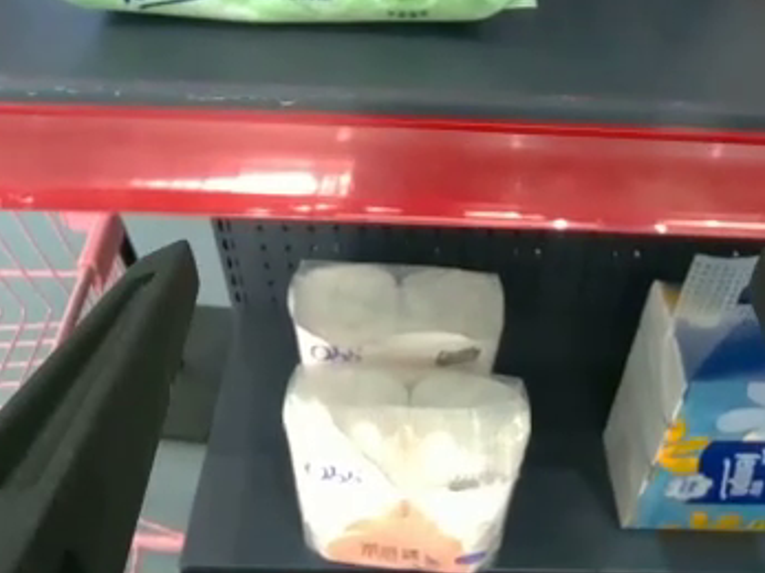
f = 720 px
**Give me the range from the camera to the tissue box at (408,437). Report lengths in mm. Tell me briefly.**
The tissue box at (408,437) sits 496 mm from the camera.

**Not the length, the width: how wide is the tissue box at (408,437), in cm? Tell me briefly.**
The tissue box at (408,437) is roughly 15.7 cm across.

